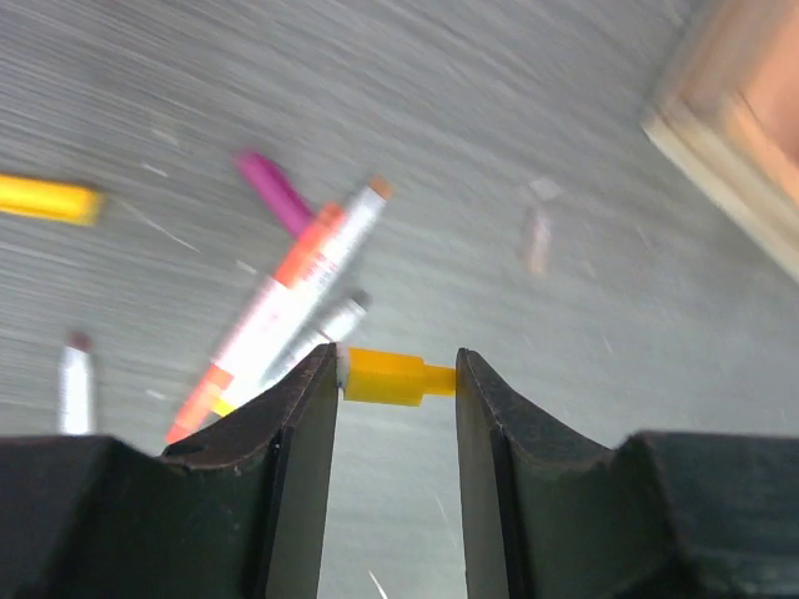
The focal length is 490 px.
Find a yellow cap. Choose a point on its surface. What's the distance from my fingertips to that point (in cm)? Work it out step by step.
Where the fingertips would meet: at (392, 357), depth ~ 14.9 cm
Yellow cap: at (383, 377), depth ~ 14.2 cm
Forward = object depth - fingertip depth = 14.2 - 14.9 = -0.7 cm
Right of the fingertips ~ -0.2 cm
Down from the fingertips ~ 0.5 cm
Straight-line distance = sqrt(forward**2 + right**2 + down**2) = sqrt((-0.7)**2 + (-0.2)**2 + 0.5**2) = 0.9 cm
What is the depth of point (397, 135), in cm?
23.4
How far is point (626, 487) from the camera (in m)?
0.041
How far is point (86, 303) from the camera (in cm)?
20.8
